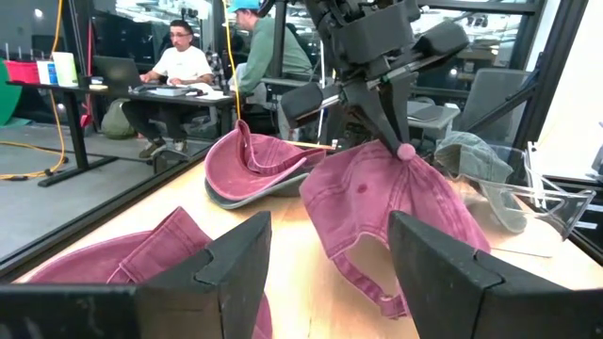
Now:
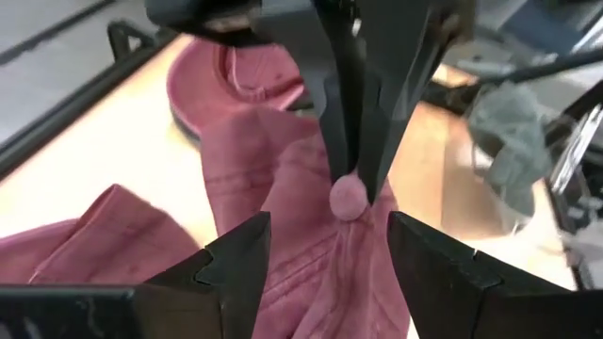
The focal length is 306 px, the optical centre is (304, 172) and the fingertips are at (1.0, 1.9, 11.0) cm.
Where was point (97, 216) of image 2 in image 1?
[168, 222]
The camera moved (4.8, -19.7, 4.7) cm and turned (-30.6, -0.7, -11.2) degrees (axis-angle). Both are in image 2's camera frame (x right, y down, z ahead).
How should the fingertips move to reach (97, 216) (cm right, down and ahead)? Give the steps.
Same point in image 1: (168, 222)
Lens distortion: small
With the camera's turn undone = (168, 222) rotated by (30.6, 0.7, 11.2) degrees = (171, 23)
Parallax in y = 23 - 216 = -193 px
Pixels from centre = 23 - 172 = -149 px
Depth = (focal length * move down - pixels from centre * move ahead) / parallax = (306 * (-19.7) - (-149) * 4.7) / (-193) = (-6028.2 - (-700.3)) / (-193) = -5327.9 / (-193) = 27.6 cm
Right of the camera: about -18.9 cm
Down from the camera: about 4.0 cm
Offset = (right, down, depth) - fingertips = (-18.9, 4.0, 27.6) - (1.0, 1.9, 11.0) = (-19.9, 2.1, 16.6) cm
Would the fingertips close on that exact spot? no
